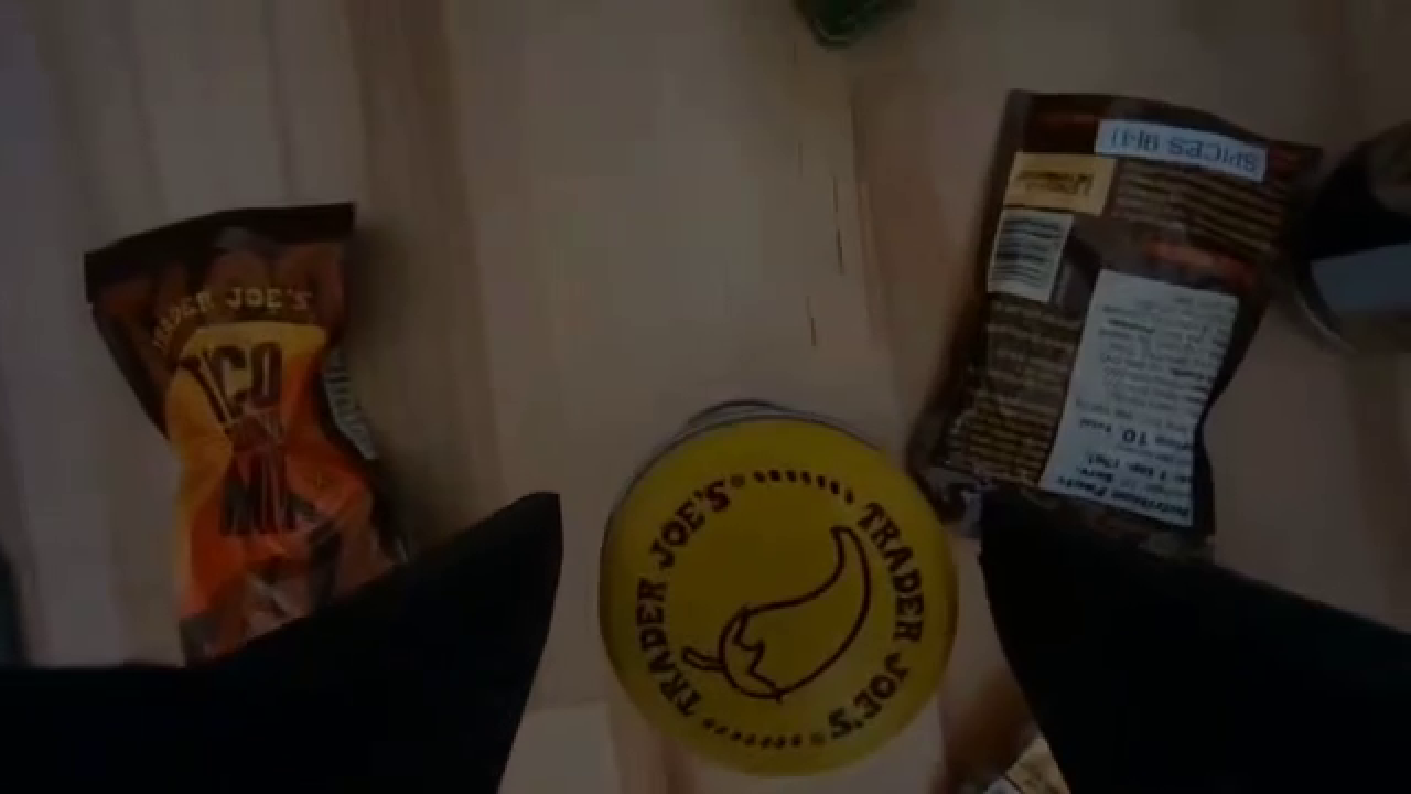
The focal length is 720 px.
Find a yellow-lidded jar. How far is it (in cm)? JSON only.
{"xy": [777, 589], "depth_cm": 9.3}
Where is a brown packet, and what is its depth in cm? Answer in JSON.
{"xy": [1114, 312], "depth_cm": 18.4}
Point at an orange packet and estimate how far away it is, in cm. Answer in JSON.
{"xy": [254, 444], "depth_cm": 18.5}
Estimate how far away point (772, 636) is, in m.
0.093
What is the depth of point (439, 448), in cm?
20.3
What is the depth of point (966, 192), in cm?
19.7
